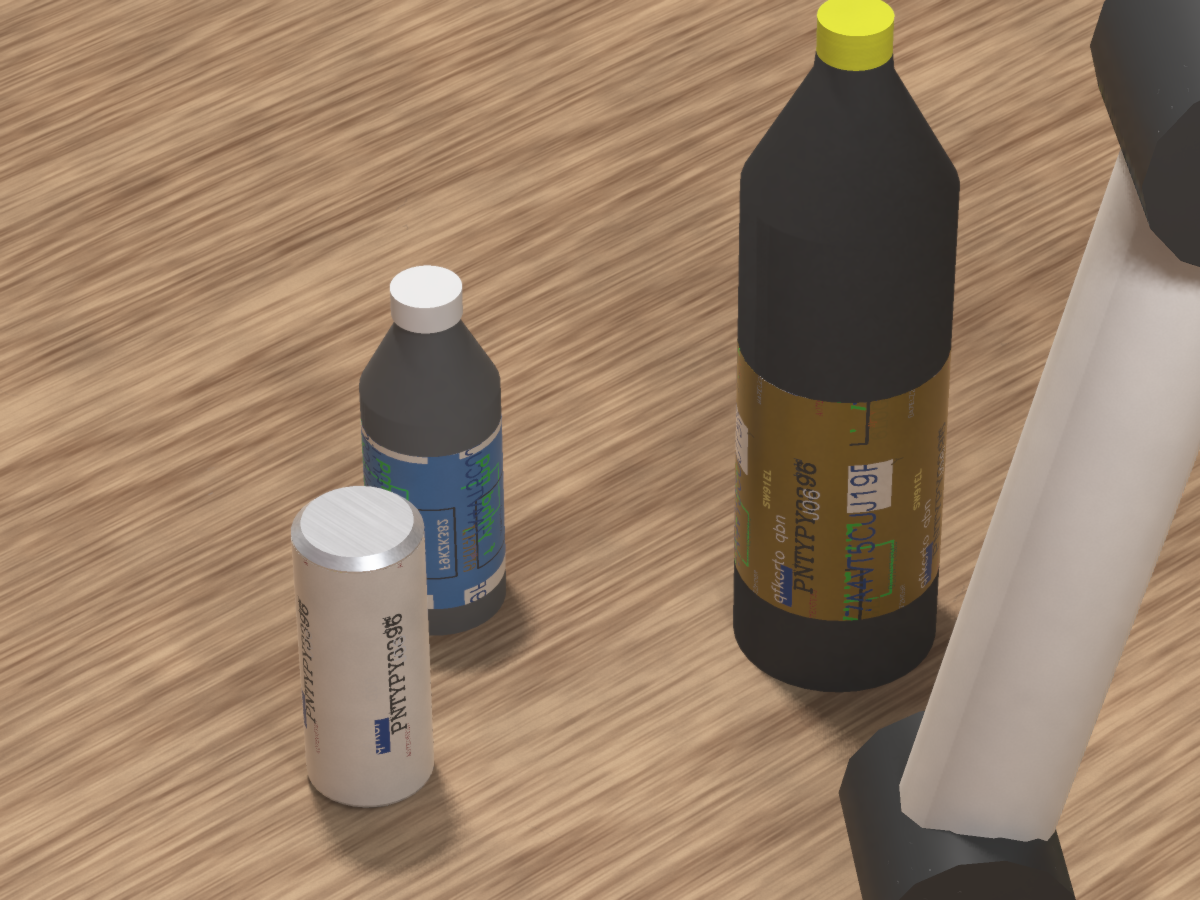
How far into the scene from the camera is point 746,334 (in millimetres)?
1724

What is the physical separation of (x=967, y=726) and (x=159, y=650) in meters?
0.51

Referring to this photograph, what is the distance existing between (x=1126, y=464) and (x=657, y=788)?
0.45 m

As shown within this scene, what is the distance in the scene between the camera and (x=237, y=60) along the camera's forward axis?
7.214 ft

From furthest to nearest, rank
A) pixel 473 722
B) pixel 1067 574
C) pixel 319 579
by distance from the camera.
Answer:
pixel 473 722 > pixel 319 579 > pixel 1067 574

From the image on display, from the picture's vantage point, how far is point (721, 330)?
201.1cm

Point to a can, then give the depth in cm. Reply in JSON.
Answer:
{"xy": [363, 645], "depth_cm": 169.2}

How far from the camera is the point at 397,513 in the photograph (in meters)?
1.69

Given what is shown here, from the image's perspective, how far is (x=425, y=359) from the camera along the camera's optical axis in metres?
1.76

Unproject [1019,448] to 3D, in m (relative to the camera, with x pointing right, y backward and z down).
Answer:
(0.137, -1.386, 0.000)

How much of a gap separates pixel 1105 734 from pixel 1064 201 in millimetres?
393

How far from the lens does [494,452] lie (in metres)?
1.80

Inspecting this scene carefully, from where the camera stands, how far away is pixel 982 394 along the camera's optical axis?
6.463ft

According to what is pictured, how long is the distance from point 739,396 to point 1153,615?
22.5cm

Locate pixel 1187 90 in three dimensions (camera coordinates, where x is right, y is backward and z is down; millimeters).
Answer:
(174, -1261, -107)

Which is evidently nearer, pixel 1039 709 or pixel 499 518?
pixel 1039 709

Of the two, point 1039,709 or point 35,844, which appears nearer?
point 1039,709

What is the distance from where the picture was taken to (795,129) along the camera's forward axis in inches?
65.63
